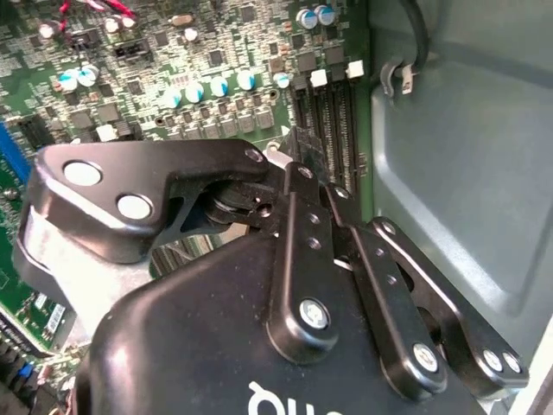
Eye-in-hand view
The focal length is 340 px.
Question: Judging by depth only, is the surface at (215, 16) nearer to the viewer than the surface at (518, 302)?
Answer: Nope

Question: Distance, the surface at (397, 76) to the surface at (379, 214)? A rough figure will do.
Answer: approx 104 millimeters

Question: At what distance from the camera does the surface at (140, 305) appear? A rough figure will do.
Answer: 60 millimeters.

